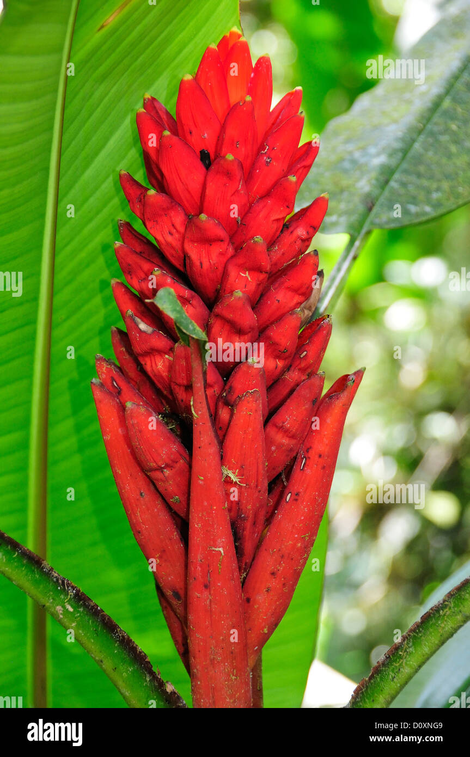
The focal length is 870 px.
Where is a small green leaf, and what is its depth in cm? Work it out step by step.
Pixel: (178, 316)
Edges: (159, 290), (203, 341)
Span in the image = sqrt((203 - 159)**2 + (341 - 290)**2) = 67 px
Physical span ~ 3.2 cm
Distance from the camera = focal length * physical span / span in the image = 870 * 3.2 / 67 = 41.6 cm
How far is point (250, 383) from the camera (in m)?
0.465
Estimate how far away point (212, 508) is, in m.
0.458
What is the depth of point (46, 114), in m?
0.615
